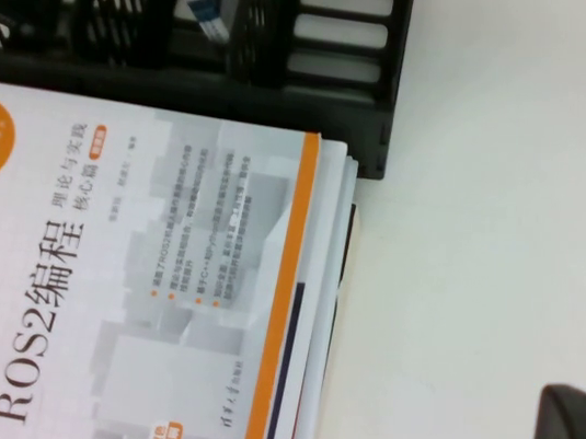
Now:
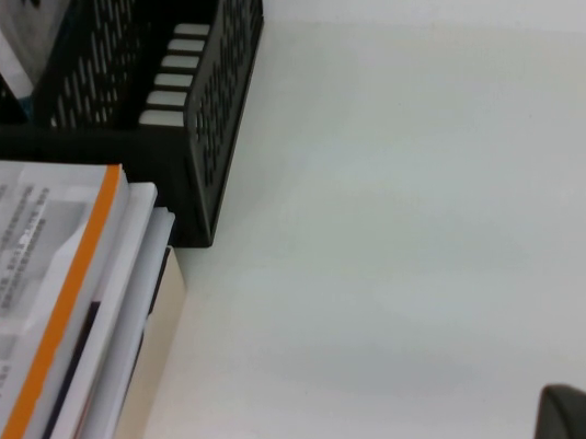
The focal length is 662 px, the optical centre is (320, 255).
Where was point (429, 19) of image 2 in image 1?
out of view
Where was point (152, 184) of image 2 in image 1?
[345, 144]
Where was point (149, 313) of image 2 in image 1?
[340, 280]
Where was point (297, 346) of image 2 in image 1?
[469, 301]
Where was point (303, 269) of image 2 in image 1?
[477, 214]
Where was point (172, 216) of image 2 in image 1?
[356, 164]
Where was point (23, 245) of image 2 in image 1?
[234, 228]
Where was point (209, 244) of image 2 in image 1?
[382, 177]
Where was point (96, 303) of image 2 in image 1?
[301, 284]
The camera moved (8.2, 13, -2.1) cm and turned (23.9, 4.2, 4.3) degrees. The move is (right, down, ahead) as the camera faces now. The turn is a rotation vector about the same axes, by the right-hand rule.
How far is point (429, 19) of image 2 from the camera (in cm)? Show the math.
In image 1: out of view, so can't triangulate
Depth by eye ≈ 57.8 cm
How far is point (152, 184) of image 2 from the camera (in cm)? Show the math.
In image 1: (345, 144)
Lens distortion: small
With the camera's turn undone = (345, 144) rotated by (-23.9, -4.2, -4.3) degrees = (298, 425)
Shift in y = 425 − 184 = 241 px
Pixels from centre = 425 − 255 = 170 px
Depth = (focal length × move down − pixels from centre × move ahead) ÷ shift = (662 × 13 − 170 × (-2.1)) ÷ 241 = (8606 − (-357)) ÷ 241 = 8963 ÷ 241 = 37.2 cm
